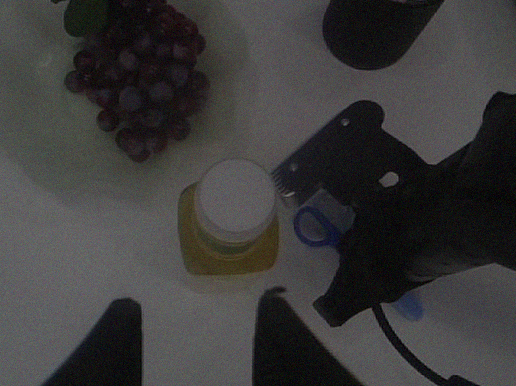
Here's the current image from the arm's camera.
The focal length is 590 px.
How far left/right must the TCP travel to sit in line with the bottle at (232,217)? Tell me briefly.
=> From here, 0.018 m right.
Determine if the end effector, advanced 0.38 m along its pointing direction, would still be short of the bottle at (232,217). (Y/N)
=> N
